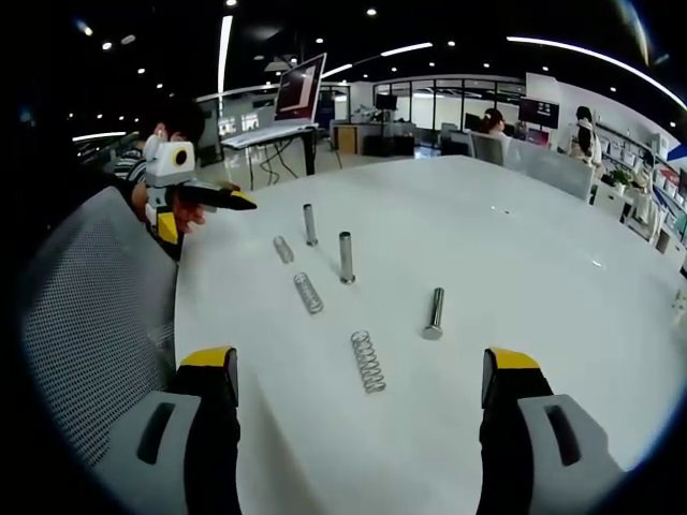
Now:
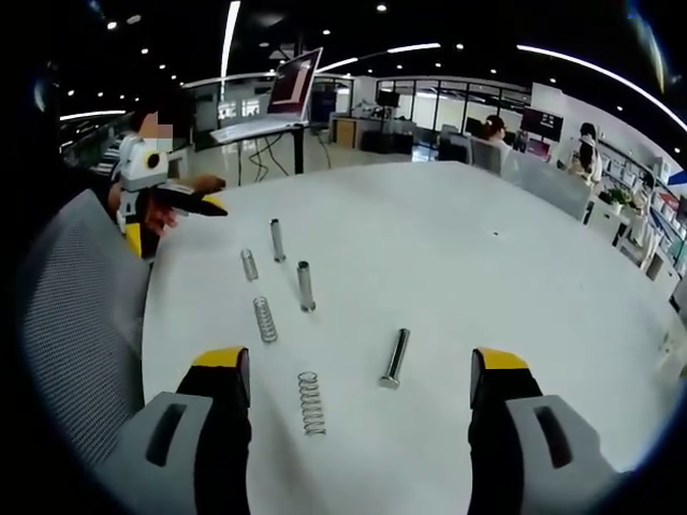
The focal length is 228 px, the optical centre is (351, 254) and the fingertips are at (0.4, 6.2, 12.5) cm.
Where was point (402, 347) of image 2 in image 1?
[439, 302]
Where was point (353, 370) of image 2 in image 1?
[399, 327]
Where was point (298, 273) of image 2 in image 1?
[340, 242]
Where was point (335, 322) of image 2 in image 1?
[374, 291]
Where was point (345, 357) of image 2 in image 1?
[389, 317]
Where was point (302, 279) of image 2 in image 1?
[343, 249]
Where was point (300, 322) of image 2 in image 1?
[341, 292]
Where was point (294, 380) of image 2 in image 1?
[347, 341]
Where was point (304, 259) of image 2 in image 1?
[345, 230]
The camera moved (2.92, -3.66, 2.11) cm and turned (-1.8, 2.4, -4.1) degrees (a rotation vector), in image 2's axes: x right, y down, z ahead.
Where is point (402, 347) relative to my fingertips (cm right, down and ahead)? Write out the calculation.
Same point in image 1: (439, 302)
Lens distortion: too large to triangulate
Estimated depth: about 19.2 cm
Right of the camera: about 4.6 cm
Down from the camera: about 8.5 cm
Offset = (right, down, depth) - fingertips = (4.6, 8.5, 19.2) - (0.4, 6.2, 12.5) = (4.2, 2.3, 6.7) cm
Would closing now pinch that exact spot? no
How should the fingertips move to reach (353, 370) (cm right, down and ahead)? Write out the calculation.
Same point in image 1: (399, 327)
Lens distortion: too large to triangulate
Estimated depth: about 17.7 cm
Right of the camera: about 0.2 cm
Down from the camera: about 10.0 cm
Offset = (right, down, depth) - fingertips = (0.2, 10.0, 17.7) - (0.4, 6.2, 12.5) = (-0.2, 3.8, 5.2) cm
Would closing now pinch that exact spot? no
